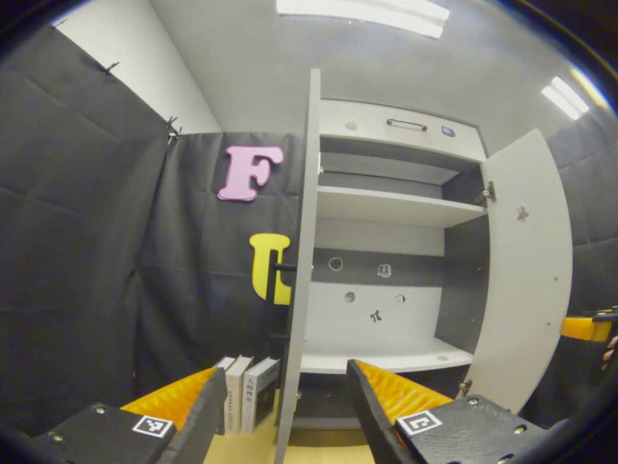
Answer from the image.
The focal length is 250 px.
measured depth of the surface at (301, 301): 30.0 cm
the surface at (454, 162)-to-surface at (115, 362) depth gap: 12.1 cm
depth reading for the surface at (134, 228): 82.9 cm
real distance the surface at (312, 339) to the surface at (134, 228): 84.0 cm
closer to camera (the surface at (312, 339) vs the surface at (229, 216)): The surface at (312, 339)
